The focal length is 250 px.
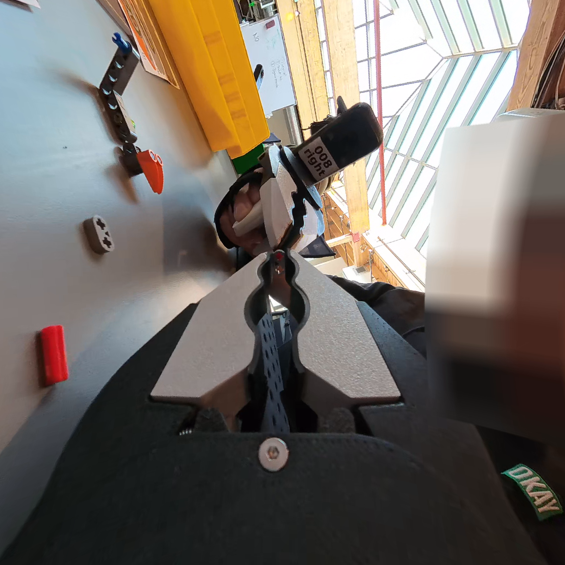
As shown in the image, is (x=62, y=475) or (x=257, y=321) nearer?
(x=62, y=475)

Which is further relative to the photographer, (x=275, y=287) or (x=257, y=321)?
(x=275, y=287)

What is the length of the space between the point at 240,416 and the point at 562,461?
27.0 cm

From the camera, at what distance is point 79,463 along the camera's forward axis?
0.174 feet

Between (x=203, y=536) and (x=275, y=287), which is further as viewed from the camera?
(x=275, y=287)

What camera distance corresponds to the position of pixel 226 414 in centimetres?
7.2

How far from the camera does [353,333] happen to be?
8.2cm

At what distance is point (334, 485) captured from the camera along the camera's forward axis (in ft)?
0.154

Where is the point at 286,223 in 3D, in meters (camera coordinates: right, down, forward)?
(0.003, -0.040, 0.173)

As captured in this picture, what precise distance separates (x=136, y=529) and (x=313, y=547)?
2.9cm

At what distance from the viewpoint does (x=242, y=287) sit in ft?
0.340

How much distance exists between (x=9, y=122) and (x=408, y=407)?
0.148 m

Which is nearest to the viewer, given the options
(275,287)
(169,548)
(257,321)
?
(169,548)

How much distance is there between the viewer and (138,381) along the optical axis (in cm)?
6.9

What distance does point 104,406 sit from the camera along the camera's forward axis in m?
0.063

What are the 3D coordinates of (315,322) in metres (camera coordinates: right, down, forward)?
(0.011, 0.013, 0.087)

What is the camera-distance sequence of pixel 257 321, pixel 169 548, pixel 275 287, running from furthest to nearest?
pixel 275 287 > pixel 257 321 > pixel 169 548

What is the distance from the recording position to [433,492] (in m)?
0.046

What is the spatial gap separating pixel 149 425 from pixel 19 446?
0.033 meters

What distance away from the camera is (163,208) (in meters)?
0.179

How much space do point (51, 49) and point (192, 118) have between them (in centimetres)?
28.5

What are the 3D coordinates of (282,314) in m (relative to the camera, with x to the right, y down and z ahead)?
(-0.001, 0.260, 2.083)

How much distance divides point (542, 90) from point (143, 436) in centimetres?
308.2
